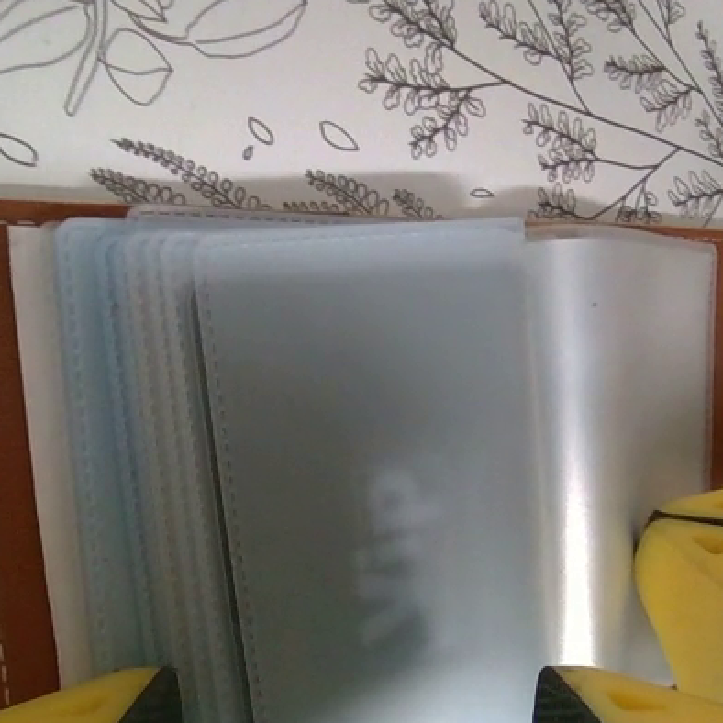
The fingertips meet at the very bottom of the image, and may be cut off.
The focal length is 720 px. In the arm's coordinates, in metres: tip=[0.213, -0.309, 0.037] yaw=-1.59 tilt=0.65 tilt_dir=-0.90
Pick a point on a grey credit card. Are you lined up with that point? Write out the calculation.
Grey credit card: pixel (377, 551)
Going straight down, the gripper lands at: (326, 678)
Error right in the picture ≈ 0.008 m
Error up in the picture ≈ 0.017 m
Picture right, in the arm's axes = (cos(yaw), sin(yaw)) = (cos(-1.59), sin(-1.59)) = (-0.019, -1.000)
Picture up, in the arm's axes = (-sin(yaw), cos(yaw)) = (1.000, -0.019)
Move = error right × picture right + error up × picture up = 0.008 × (-0.019, -1.000) + 0.017 × (1.000, -0.019) = (0.017, -0.008) m
Goal = tip + move = (0.213, -0.309) + (0.017, -0.008) = (0.230, -0.317) m
Length of the move = √(0.017² + (-0.008)²) = 0.019 m
Lined up (within 0.02 m)? 0.019 < 0.02, so yes
